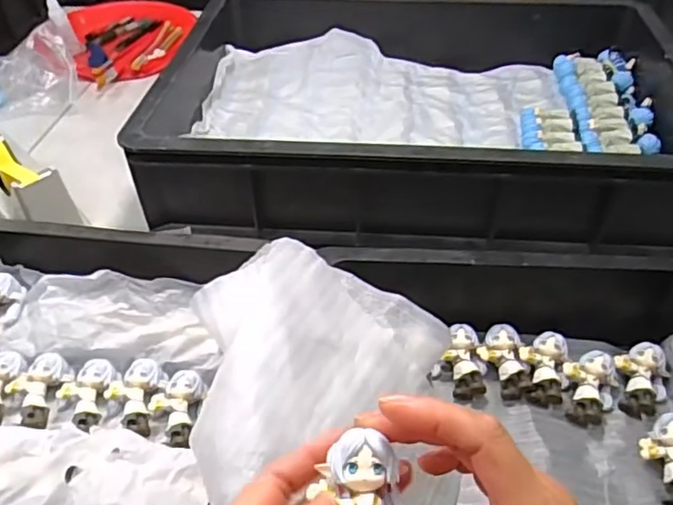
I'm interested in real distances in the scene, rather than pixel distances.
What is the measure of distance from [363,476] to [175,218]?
1.437 ft

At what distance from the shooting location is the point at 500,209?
55.3 cm

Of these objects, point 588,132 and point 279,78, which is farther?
point 279,78

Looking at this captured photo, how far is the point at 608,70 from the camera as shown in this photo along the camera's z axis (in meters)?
0.746

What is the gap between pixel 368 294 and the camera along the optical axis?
436 millimetres

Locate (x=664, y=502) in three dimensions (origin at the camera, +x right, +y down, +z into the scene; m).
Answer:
(0.226, 0.172, 0.401)

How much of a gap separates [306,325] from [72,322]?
0.226 metres

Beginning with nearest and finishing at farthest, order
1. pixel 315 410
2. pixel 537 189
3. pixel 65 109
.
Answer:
pixel 315 410 → pixel 537 189 → pixel 65 109

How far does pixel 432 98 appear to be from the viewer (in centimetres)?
75.0

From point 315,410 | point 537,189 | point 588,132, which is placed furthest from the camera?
point 588,132

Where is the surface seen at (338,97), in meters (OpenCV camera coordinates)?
(0.003, -0.194, 0.750)

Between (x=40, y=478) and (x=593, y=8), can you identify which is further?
(x=593, y=8)

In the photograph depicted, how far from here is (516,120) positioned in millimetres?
712

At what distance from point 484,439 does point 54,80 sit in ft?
2.652

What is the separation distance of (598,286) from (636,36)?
1.322 feet

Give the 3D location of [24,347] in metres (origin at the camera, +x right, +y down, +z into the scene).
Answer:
(-0.247, 0.075, 0.482)

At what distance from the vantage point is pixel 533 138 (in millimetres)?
656

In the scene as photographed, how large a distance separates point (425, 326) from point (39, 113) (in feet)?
2.066

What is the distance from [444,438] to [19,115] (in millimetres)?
760

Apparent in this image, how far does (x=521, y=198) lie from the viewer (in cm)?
54.4

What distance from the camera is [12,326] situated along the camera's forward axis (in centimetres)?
50.3

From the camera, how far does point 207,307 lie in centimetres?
39.6

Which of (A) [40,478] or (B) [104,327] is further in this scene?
(B) [104,327]
